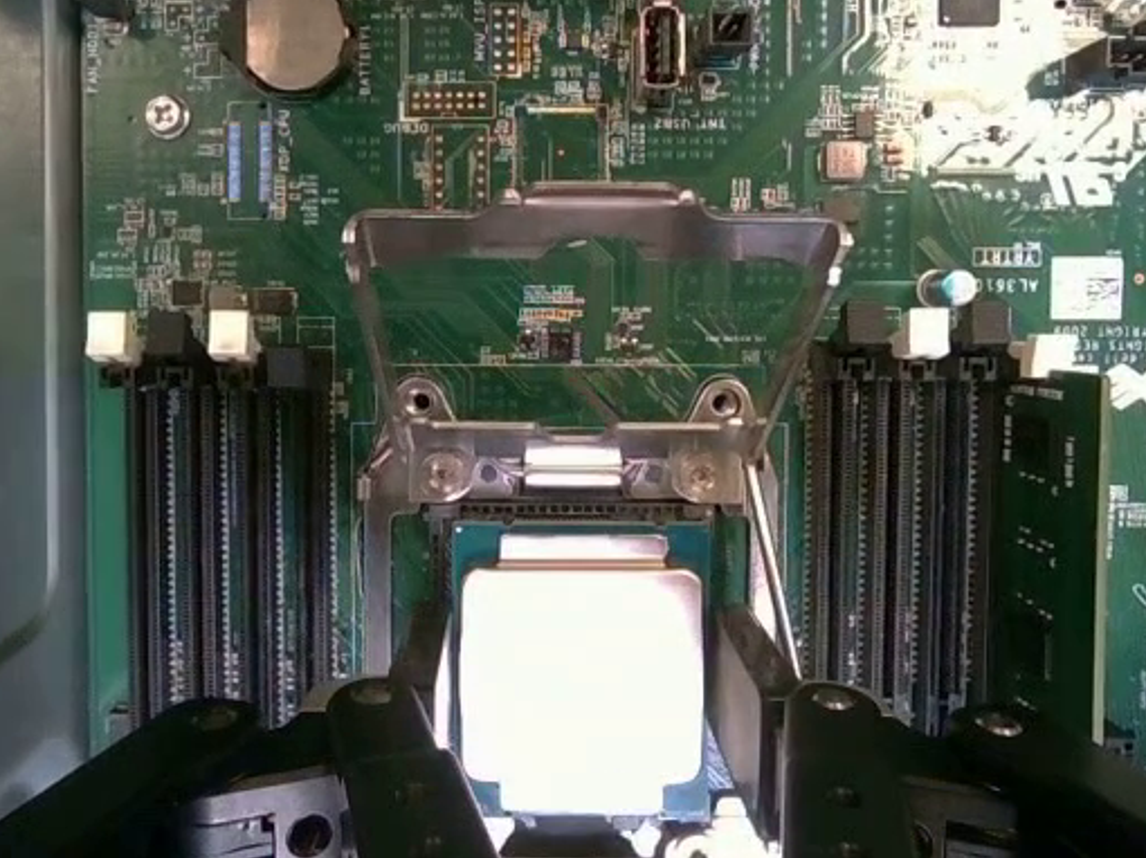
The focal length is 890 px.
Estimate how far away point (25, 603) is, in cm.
15.1
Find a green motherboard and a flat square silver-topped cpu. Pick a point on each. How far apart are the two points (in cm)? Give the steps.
Green motherboard: at (540, 308), depth ≈ 16.3 cm
Flat square silver-topped cpu: at (578, 704), depth ≈ 14.6 cm
Gap in the image plane ≈ 6.7 cm
Depth gap = 16.3 - 14.6 = 1.7 cm
Total distance = √(gap in the image plane² + depth gap²) = √(6.7² + 1.7²) = 6.9 cm
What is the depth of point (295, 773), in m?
0.092
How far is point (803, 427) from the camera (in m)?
0.162
